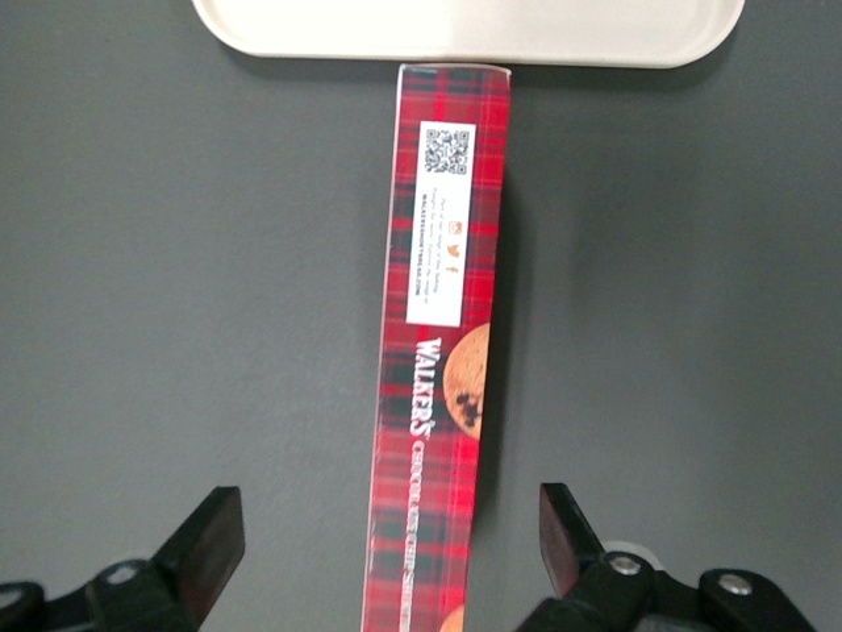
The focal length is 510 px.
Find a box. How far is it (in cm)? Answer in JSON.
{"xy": [451, 128], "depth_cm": 18.0}
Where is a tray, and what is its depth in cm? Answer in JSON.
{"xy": [638, 33], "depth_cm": 24.5}
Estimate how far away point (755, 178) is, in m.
0.254
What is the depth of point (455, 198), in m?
0.183
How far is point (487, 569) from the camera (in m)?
0.282
